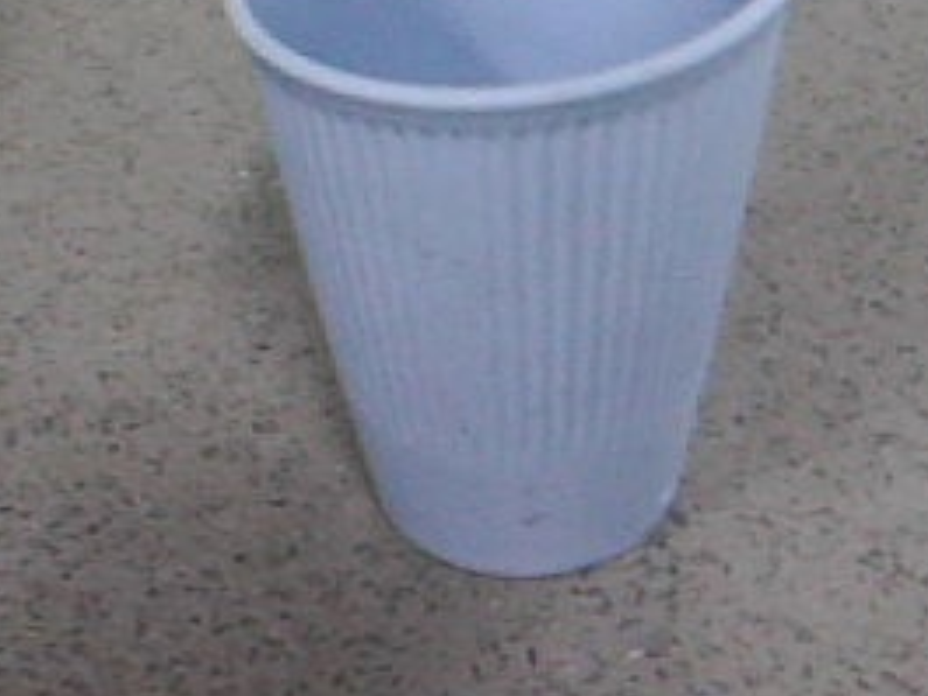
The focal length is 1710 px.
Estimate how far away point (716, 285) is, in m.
0.264
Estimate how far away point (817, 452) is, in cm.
31.4
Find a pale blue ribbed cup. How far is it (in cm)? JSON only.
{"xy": [513, 22], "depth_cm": 29.0}
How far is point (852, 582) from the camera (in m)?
0.290
